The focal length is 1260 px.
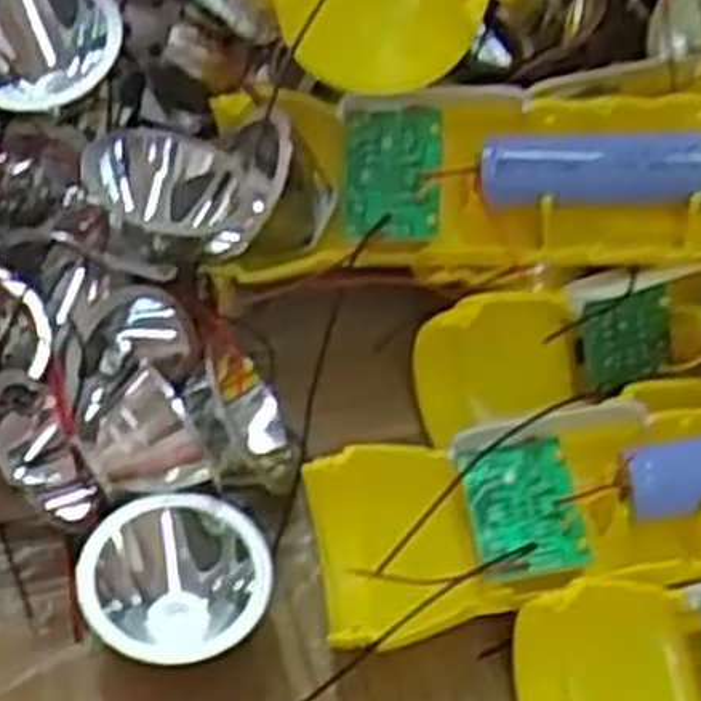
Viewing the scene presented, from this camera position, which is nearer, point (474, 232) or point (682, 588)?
point (682, 588)

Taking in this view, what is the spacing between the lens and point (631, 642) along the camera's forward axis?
0.275 metres

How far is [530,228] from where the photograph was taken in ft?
1.025

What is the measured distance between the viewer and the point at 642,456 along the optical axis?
28.3 centimetres

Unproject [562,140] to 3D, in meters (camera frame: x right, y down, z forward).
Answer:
(0.050, -0.049, 0.305)

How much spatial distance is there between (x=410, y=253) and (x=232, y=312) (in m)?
0.049

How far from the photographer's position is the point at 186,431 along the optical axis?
0.301 m

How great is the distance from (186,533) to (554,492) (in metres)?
0.088

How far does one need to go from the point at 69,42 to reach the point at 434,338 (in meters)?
0.122

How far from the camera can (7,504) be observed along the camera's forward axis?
301 millimetres

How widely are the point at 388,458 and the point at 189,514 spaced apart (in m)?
0.050

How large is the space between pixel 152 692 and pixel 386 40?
0.556 ft

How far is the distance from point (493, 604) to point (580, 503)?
30 millimetres

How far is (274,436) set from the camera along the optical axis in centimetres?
32.9

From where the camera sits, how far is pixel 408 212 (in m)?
0.316

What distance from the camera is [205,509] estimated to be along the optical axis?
0.298m

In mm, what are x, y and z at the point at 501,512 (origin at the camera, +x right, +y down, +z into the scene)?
(35, 38, 289)

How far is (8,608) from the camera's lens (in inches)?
12.14

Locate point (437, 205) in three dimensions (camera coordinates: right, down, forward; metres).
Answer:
(0.021, -0.035, 0.313)
